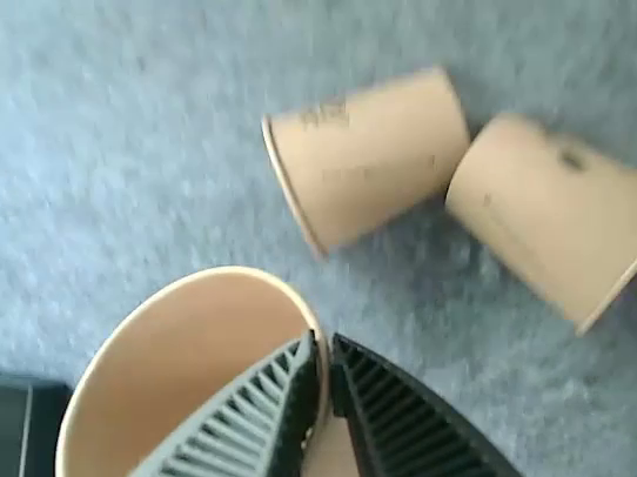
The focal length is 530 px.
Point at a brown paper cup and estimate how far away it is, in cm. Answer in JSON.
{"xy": [570, 217], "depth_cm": 22.1}
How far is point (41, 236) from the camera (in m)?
0.36
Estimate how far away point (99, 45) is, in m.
0.36
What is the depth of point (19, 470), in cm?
31.1
